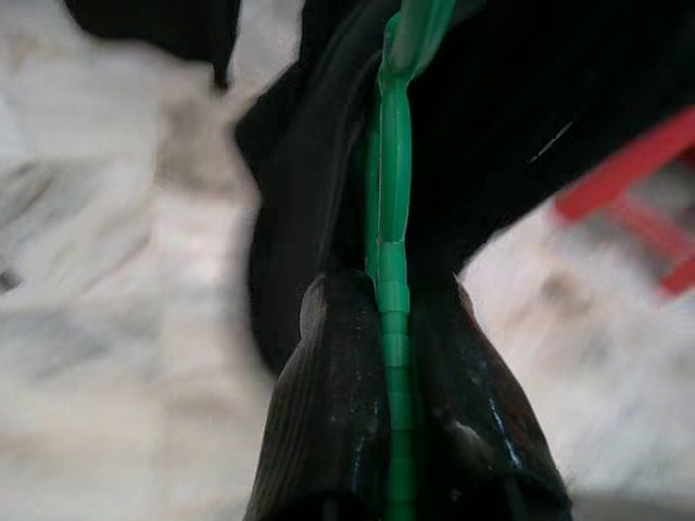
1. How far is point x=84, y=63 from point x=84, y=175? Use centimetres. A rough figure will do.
30 centimeters
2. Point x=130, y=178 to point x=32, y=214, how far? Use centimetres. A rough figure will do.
19 centimeters
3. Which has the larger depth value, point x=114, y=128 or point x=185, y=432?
Point x=114, y=128
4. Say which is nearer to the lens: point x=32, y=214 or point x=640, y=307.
Point x=32, y=214
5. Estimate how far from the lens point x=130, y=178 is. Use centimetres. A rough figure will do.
87 centimeters
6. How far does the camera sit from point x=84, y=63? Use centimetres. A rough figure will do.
97 centimeters
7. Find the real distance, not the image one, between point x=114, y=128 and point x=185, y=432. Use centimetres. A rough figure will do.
63 centimeters
